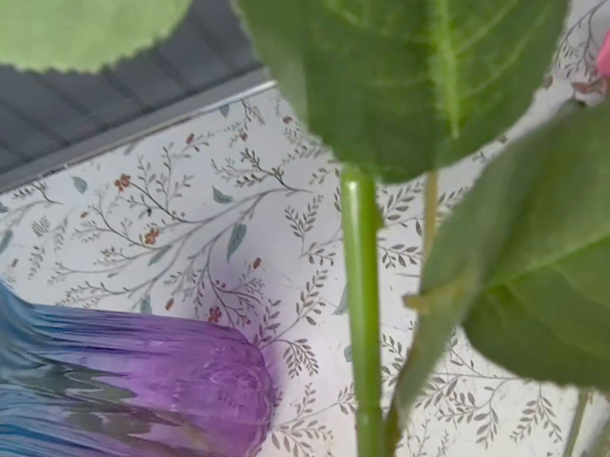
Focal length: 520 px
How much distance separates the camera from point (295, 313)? 15.4 inches
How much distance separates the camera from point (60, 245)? 21.2 inches
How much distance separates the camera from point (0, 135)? 23.9 inches
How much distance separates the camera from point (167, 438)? 11.5 inches
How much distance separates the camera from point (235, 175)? 18.4 inches
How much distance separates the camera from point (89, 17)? 3.1 inches
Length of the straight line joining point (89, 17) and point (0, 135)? 23.9 inches
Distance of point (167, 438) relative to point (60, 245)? 12.1 inches
